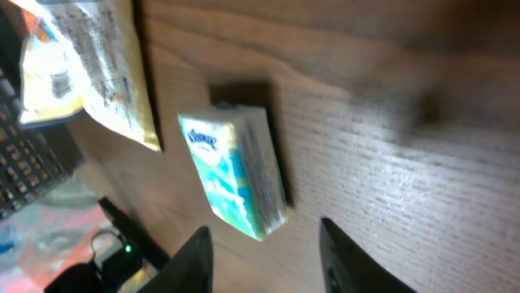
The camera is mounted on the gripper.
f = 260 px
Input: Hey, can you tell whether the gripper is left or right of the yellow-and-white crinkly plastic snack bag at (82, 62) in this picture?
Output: right
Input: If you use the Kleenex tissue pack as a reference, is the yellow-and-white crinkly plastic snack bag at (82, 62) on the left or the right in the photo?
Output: left
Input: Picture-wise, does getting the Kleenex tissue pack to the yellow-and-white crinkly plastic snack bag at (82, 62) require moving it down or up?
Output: up
